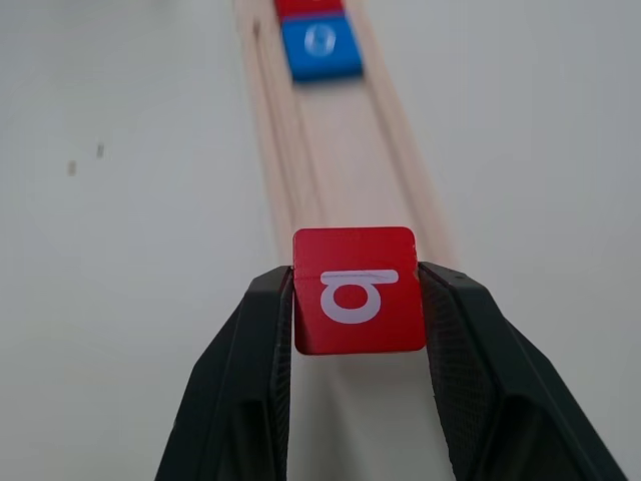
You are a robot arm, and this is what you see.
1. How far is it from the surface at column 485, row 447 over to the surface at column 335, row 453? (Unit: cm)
7.3 cm
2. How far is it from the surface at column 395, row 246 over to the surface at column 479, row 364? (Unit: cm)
4.3 cm
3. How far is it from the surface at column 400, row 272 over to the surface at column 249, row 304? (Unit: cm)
4.1 cm
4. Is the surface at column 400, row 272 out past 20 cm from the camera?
Nope
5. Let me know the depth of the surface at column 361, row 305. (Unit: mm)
97 mm
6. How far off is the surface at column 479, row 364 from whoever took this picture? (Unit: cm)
6.4 cm
